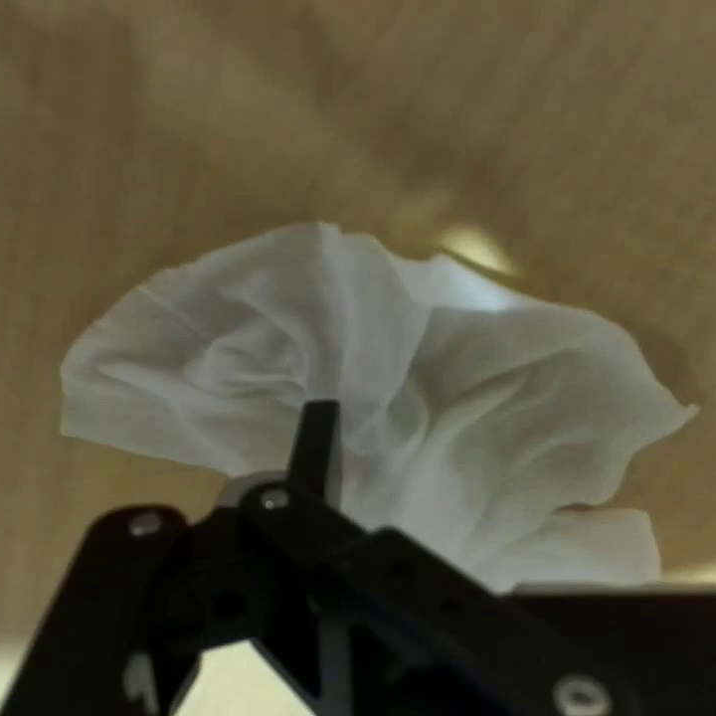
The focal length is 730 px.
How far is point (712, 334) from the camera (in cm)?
16.5
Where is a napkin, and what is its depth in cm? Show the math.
Pixel: (502, 399)
Endpoints: (121, 298), (622, 479)
Size in the image = sqrt((622 - 121)^2 + (479 - 298)^2) = 533 px
Real size ≈ 12.9 cm
Distance = focal length * real size / size in the image = 730 * 12.9 / 533 = 17.7 cm
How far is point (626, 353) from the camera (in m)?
0.166
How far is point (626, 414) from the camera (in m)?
0.175
